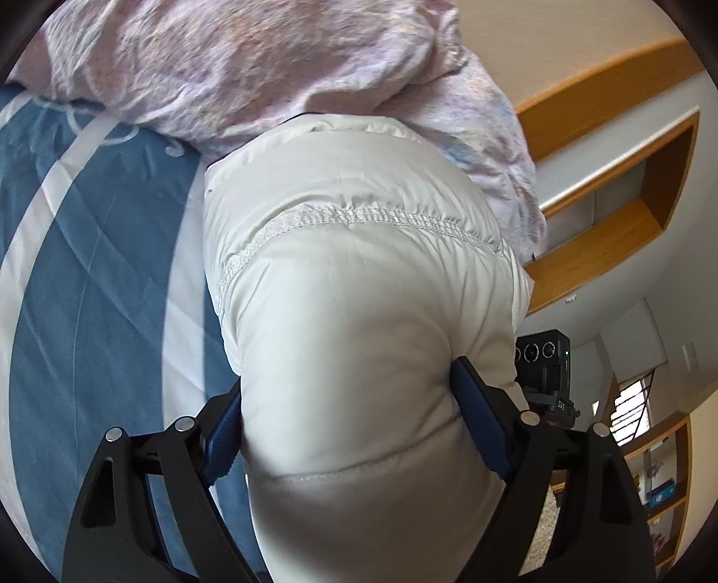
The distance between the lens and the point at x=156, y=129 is 7 inches.
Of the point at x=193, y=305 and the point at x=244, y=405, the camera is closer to the point at x=244, y=405.
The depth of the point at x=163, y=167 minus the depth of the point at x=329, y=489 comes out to 4 inches.
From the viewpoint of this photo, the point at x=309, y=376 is 3 inches away.
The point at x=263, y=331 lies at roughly 4 inches from the camera.
